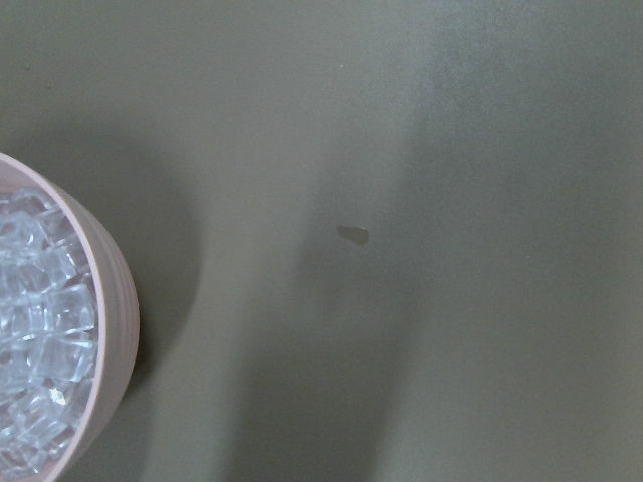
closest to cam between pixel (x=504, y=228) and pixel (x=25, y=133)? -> pixel (x=504, y=228)
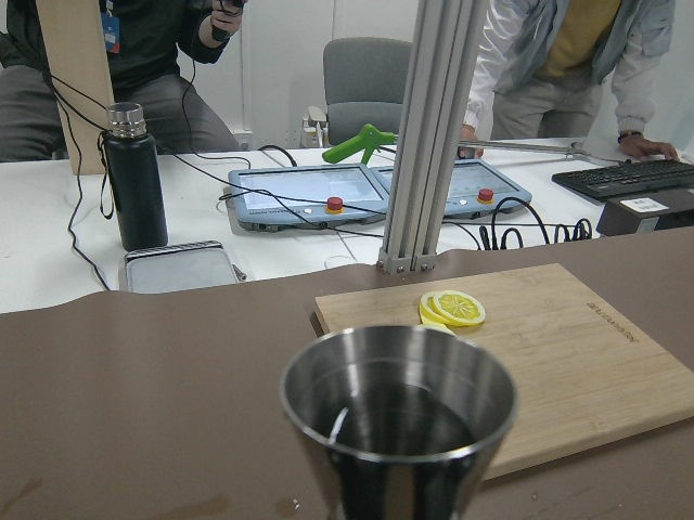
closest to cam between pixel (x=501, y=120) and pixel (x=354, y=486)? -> pixel (x=354, y=486)
